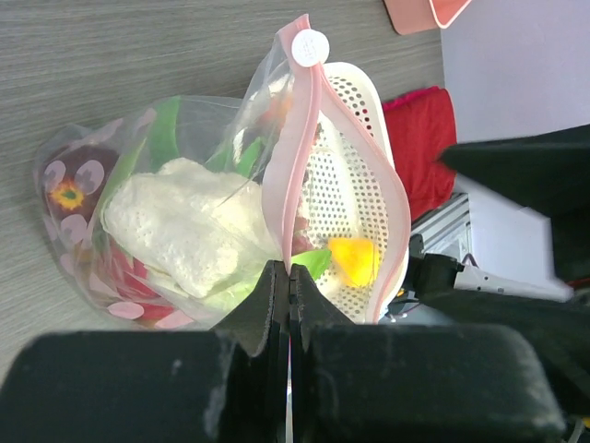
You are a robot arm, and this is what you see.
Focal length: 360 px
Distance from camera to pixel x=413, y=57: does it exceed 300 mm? Yes.
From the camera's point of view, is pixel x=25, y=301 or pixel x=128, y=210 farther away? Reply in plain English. The more distant is pixel x=25, y=301.
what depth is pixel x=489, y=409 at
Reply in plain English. That's 30 mm.
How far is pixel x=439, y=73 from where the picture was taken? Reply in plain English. Looks like 731 mm.
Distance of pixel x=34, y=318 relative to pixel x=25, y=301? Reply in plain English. It's about 20 mm.
